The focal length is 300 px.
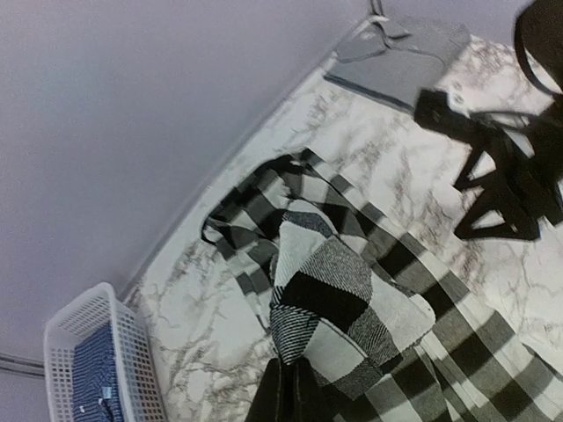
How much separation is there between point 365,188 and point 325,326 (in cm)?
35.1

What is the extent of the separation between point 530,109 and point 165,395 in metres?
0.763

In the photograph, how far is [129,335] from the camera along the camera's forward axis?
39.3cm

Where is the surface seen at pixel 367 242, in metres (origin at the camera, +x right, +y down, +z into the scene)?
(0.101, 0.032, 0.363)

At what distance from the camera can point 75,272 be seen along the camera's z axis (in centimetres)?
44.9

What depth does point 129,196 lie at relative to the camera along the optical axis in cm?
47.2

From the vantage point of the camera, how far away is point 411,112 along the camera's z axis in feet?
1.448

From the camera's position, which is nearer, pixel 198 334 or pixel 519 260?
pixel 519 260

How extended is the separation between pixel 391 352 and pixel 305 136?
450 millimetres

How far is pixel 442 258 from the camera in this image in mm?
336

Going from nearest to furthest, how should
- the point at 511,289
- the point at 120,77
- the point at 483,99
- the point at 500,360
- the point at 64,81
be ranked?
1. the point at 500,360
2. the point at 511,289
3. the point at 64,81
4. the point at 120,77
5. the point at 483,99

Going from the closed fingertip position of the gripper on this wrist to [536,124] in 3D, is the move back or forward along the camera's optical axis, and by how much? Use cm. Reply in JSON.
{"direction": "forward", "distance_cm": 7.0}

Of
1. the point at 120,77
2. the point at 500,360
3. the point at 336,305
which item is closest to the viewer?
the point at 336,305

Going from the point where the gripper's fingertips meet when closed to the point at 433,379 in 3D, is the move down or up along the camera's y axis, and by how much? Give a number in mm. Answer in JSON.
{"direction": "down", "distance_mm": 125}

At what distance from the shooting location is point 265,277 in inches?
15.82

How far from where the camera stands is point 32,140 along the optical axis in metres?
0.306

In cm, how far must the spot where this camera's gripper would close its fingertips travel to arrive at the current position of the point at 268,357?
30.7

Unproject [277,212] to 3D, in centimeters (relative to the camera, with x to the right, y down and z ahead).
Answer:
(-1.4, -0.7, 44.5)

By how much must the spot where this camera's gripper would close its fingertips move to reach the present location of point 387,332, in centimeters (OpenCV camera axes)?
(3.8, -0.8, 1.2)

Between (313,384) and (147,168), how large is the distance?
48.8 cm

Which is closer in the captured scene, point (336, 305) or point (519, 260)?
point (336, 305)

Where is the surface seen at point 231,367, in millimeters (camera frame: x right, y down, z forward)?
(-78, 214, 380)

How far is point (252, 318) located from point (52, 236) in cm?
36.3

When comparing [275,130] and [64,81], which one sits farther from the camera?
[275,130]

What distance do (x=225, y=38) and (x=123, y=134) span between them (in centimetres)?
23.9

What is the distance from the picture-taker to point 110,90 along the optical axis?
0.361m

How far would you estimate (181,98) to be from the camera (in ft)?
1.484
